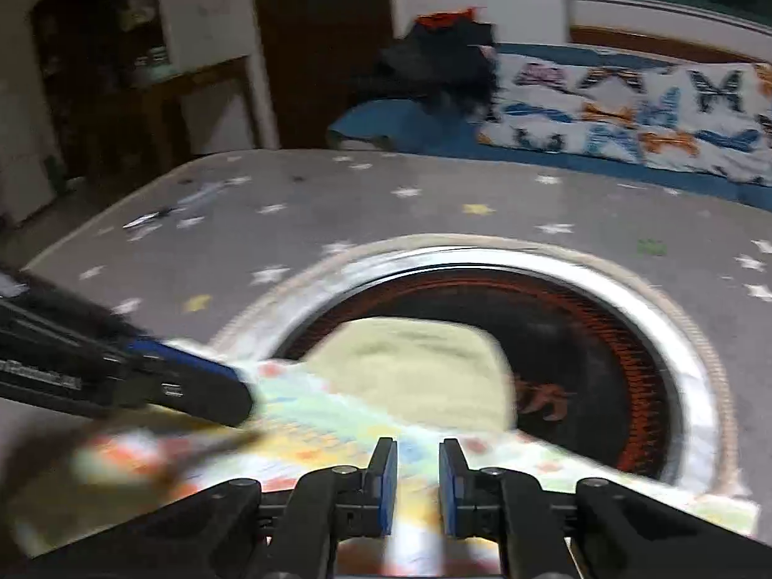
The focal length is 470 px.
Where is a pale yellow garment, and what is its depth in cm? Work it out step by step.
Position in the image: (429, 373)
Edges: (304, 359), (512, 383)
Apparent span = sqrt((512 - 304)^2 + (383 - 359)^2) = 209 px
Actual span ≈ 11.6 cm
Distance from the camera = focal length * actual span / apparent span = 470 * 11.6 / 209 = 26.1 cm
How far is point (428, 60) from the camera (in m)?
1.373
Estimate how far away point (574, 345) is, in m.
0.258
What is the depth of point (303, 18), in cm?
197.3
